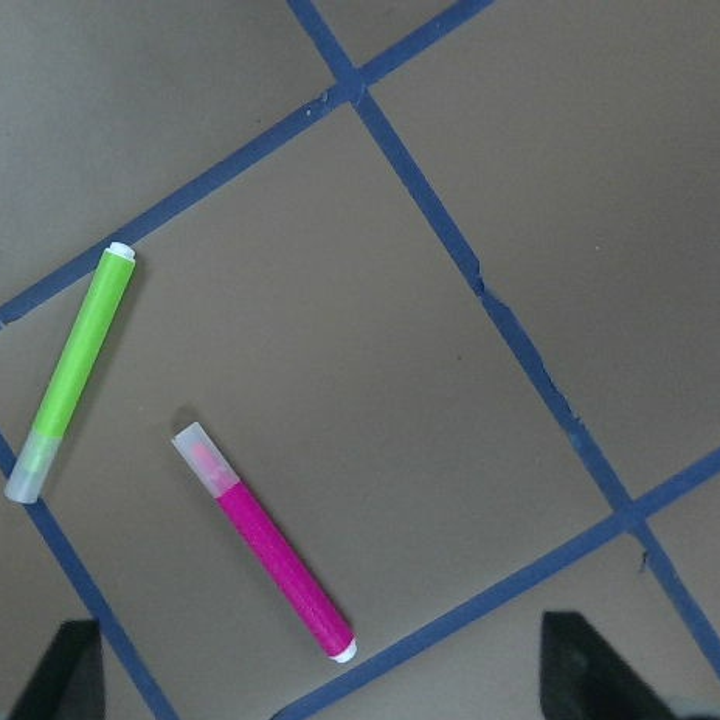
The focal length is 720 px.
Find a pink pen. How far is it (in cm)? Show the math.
Pixel: (317, 612)
Opposite edges: (185, 430), (351, 658)
Size in pixels = √((351 − 185)² + (658 − 430)²) = 282 px
True size ≈ 13.2 cm
Depth = focal length × true size ÷ size in pixels = 720 × 13.2 ÷ 282 = 33.7 cm
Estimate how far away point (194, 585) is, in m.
0.352
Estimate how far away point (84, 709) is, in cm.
13.1
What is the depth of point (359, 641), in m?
0.346
